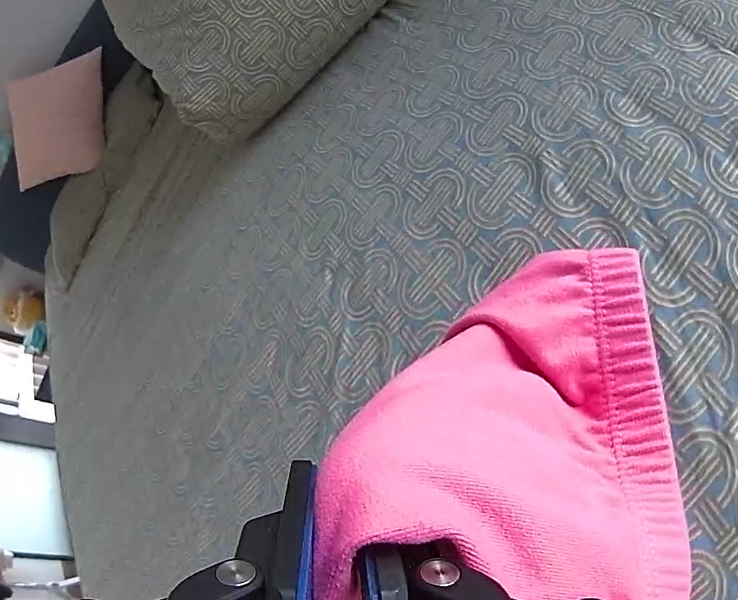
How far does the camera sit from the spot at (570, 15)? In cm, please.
50.1 cm
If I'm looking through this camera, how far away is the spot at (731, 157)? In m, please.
0.349 m
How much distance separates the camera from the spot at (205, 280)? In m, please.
0.801 m
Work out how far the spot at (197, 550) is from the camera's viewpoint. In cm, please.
62.3 cm
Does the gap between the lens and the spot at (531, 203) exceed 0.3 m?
yep
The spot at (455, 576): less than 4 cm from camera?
nope
